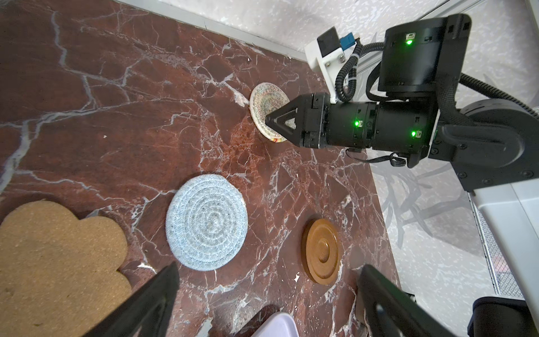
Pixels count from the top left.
the spiral coaster @ (206,214) left/right of gripper - left
sideways offset of the amber disc coaster @ (321,243) from fingertips - right by 10 centimetres
axial distance tip to the amber disc coaster @ (321,243) - 20 centimetres
